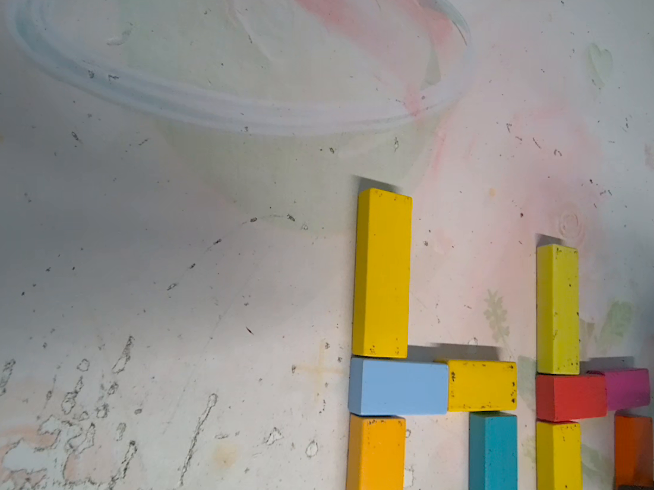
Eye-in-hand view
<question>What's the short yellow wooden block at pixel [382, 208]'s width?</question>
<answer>3.2 cm</answer>
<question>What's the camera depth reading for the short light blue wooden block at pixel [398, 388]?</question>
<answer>22.5 cm</answer>
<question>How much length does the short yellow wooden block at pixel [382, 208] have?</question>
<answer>8.8 cm</answer>
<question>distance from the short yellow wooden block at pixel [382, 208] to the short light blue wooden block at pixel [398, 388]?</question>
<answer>9.6 cm</answer>
